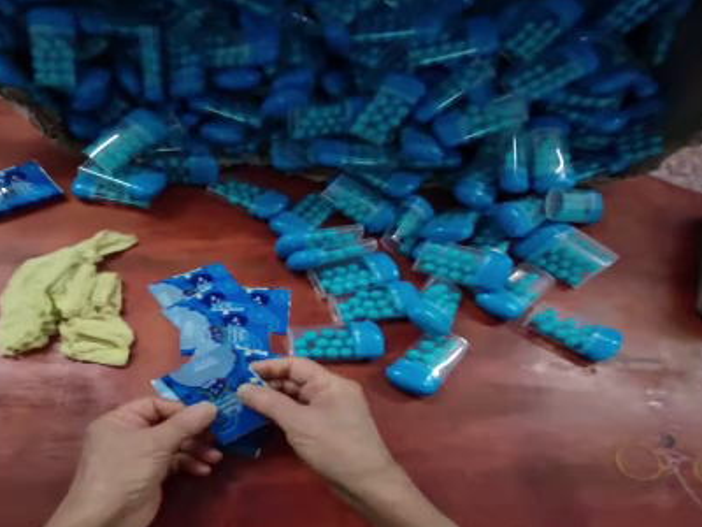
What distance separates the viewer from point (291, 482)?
33.7 cm

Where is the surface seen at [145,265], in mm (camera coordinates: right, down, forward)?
(-167, 2, 429)

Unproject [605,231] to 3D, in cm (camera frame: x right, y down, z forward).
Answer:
(22.2, -3.1, 56.6)

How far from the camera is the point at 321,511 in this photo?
1.076 feet

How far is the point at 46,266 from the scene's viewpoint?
0.38 m

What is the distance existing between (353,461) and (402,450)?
0.11 m

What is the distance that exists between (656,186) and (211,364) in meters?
0.50

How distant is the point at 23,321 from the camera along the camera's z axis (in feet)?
1.15

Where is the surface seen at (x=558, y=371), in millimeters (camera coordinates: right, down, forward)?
(155, 113, 448)

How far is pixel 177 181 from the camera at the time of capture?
484 millimetres

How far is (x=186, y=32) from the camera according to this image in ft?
1.57

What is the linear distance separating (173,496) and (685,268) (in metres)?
0.50

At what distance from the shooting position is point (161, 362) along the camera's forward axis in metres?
0.37

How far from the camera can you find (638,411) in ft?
1.45

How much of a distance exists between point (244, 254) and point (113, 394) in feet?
0.60

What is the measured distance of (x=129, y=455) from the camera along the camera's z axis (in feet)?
0.85
